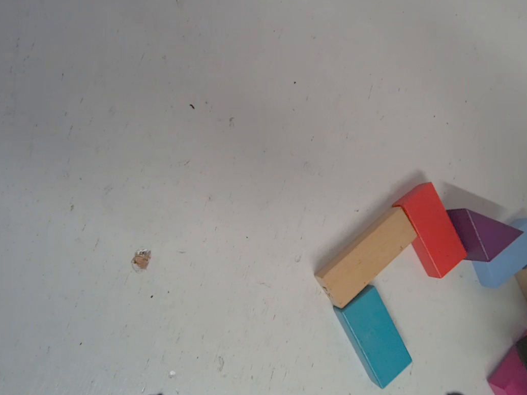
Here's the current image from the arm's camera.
(1) Hooking the teal rectangular block at 375,337 and towing it rightward across the picture would take it which way, toward the centre or away from the centre? Return JSON.
Solution: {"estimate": "away from the centre"}
(2) Which way, leftward or rightward in the camera's view, must the plain tan wooden block at 365,257 be slid to knock into the light blue rectangular block at 508,254? Return JSON.
Solution: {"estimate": "rightward"}
(3) Suppose the red flat rectangular block at 433,231 gets bumped rightward in the photo. Does that move it toward the centre? Return JSON.
Solution: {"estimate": "no"}
(4) If paint floods the photo upward from the bottom, does the teal rectangular block at 375,337 stay clear of it longer than the plain tan wooden block at 365,257? Return JSON.
Solution: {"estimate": "no"}
(5) Turn the image a quarter turn anticlockwise: which of the light blue rectangular block at 508,254 or the teal rectangular block at 375,337 is then nearer the right-hand edge? Return JSON.
Solution: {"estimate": "the teal rectangular block"}
(6) With a horizontal ruler's zero at the left edge of the photo, which has the smaller reading, the plain tan wooden block at 365,257 or the light blue rectangular block at 508,254? Return JSON.
Solution: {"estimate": "the plain tan wooden block"}
